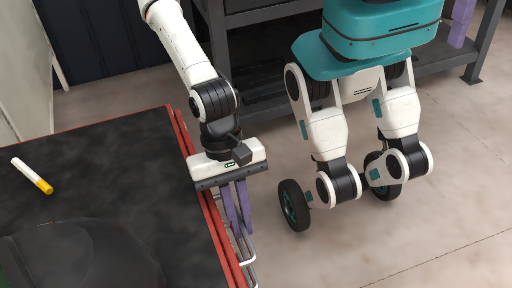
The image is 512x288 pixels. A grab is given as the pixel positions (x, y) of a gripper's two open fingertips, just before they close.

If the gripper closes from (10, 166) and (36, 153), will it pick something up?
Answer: No

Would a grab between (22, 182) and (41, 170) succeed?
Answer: Yes

